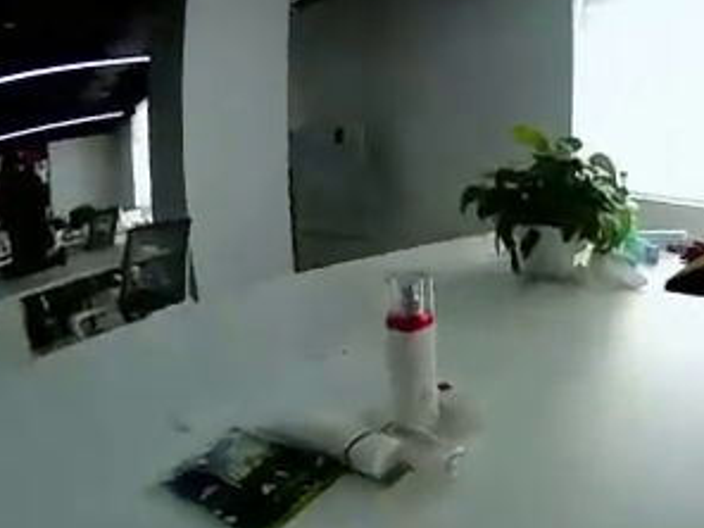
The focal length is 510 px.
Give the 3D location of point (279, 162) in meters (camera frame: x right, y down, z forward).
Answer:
(-0.487, -0.661, 3.208)

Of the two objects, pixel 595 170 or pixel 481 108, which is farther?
pixel 481 108

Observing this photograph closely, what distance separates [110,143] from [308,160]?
334.3 centimetres

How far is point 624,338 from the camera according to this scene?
27.29 inches

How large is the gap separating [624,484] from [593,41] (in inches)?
103.46

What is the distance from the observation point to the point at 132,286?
224.0 centimetres

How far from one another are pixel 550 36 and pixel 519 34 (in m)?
0.199

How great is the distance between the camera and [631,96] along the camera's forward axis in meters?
2.209

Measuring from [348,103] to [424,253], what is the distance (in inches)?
99.46

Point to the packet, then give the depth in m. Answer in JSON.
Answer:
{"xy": [255, 479], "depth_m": 0.438}

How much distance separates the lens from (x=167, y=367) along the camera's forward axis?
30.33 inches

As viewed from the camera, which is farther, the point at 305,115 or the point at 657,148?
the point at 305,115

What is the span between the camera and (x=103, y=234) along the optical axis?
11.660 ft

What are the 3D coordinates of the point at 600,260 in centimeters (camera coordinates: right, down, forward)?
(57.4, -2.5, 107.5)

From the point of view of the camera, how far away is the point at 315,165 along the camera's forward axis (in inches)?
160.52

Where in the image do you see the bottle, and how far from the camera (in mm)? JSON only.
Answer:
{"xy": [410, 355], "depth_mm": 463}

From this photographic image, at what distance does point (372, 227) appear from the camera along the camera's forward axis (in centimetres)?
369.2

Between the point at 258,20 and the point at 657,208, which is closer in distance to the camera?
the point at 657,208

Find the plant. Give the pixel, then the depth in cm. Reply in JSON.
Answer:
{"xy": [552, 193], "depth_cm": 105.5}

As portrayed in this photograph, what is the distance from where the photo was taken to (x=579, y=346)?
68.6 centimetres
